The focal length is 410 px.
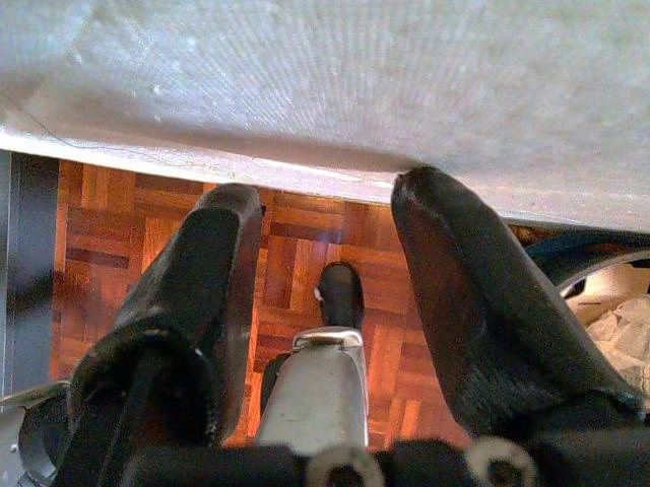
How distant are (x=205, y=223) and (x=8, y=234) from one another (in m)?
0.767

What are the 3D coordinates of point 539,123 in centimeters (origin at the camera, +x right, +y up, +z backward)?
(3.4, 1.8, -6.5)

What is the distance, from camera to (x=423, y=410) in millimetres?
709

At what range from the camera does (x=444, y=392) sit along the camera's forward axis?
7.2 cm

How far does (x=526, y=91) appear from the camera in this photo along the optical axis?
0.059 meters

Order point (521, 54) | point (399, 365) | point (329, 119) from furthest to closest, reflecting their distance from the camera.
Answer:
point (399, 365) > point (329, 119) > point (521, 54)

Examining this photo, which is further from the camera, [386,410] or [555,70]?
[386,410]

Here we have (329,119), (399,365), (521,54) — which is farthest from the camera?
(399,365)

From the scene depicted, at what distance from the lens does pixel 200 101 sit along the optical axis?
0.074 meters

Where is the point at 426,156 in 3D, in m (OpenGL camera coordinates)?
(0.023, 0.019, -0.093)

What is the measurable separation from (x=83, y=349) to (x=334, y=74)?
868mm

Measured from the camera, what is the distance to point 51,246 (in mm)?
730

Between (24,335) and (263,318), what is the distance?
1.346ft

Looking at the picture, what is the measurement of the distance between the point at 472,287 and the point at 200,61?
0.053 m

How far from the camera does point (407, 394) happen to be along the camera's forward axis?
0.709 metres

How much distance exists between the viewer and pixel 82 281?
2.480 ft

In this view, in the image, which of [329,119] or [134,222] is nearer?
[329,119]

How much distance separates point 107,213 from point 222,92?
2.535 ft

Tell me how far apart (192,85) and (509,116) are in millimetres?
51

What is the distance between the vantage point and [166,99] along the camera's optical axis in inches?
2.97

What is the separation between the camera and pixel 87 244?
75.0 centimetres

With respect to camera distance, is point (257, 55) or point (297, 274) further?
point (297, 274)

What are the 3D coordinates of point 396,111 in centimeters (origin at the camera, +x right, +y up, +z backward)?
(1.2, 2.1, -6.8)
